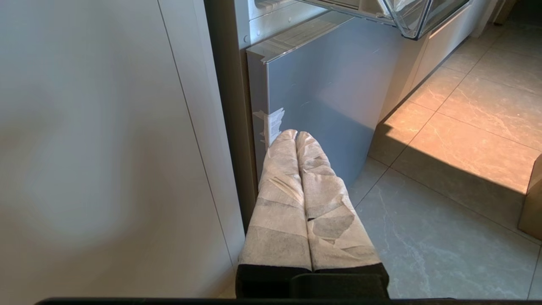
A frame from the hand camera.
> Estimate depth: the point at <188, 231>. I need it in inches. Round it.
It's about 24 in away.
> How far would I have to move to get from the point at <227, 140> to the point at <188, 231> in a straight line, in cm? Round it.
It's about 22 cm.
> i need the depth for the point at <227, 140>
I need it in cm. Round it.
Somewhere near 55 cm.
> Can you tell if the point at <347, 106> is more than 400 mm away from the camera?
yes
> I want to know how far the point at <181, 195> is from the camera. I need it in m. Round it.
Its depth is about 0.53 m.
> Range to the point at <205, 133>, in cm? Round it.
49 cm, roughly.
